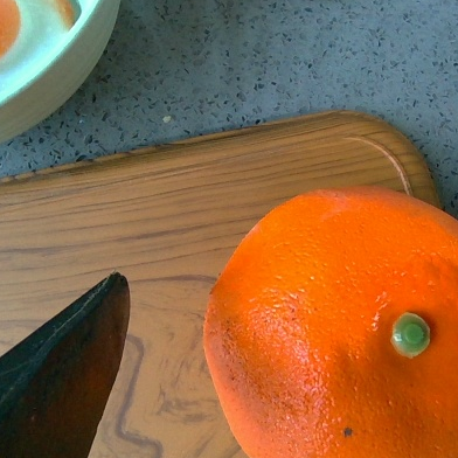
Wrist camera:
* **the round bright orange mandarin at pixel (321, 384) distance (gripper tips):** 2.0 centimeters.
